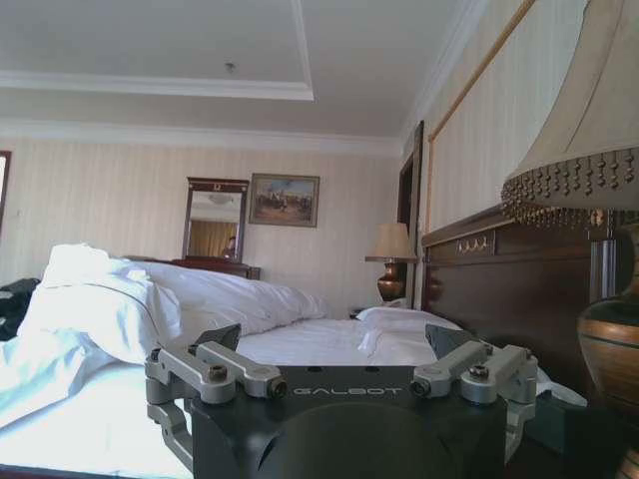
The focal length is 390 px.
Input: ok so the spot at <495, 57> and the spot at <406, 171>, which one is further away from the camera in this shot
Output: The spot at <406, 171>.
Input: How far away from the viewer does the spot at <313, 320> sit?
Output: 2.34m.
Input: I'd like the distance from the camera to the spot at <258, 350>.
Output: 1.44m.
